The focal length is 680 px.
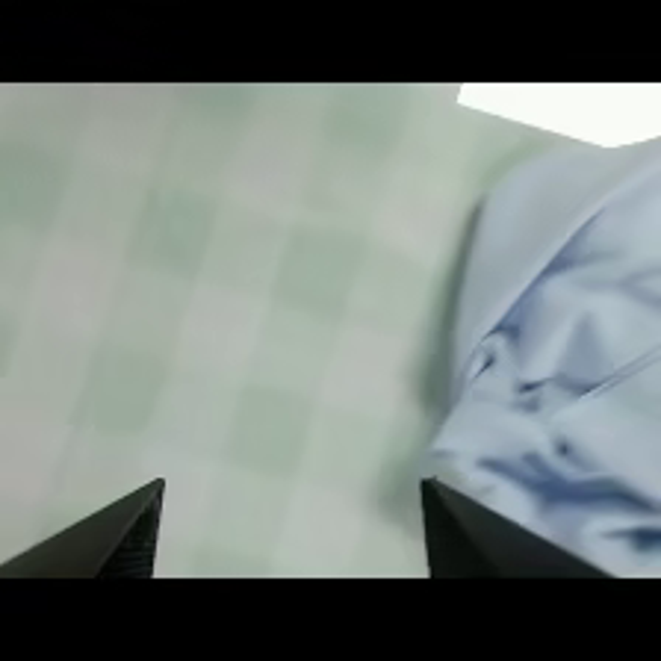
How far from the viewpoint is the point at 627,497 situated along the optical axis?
336 mm

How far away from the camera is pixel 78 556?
0.457ft

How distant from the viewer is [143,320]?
1.082 feet

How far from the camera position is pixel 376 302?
0.34 meters

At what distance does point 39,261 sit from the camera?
32.7 centimetres

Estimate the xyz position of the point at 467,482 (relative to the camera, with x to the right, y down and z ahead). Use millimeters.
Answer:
(89, 57, 333)

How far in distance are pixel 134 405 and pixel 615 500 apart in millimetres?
242

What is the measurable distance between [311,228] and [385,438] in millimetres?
110

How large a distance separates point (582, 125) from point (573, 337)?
4.20 inches

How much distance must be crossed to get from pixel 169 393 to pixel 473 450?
0.15 meters

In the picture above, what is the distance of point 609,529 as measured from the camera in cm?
33.4

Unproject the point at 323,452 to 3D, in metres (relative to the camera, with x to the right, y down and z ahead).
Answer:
(0.018, 0.042, 0.335)

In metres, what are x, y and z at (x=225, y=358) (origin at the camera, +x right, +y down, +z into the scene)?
(-0.030, -0.004, 0.333)

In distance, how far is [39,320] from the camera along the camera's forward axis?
328 mm

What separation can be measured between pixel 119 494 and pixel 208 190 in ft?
0.51

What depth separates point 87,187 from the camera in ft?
1.08

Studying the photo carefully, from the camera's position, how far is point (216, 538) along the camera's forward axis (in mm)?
331

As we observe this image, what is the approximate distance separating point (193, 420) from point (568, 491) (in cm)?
18.9
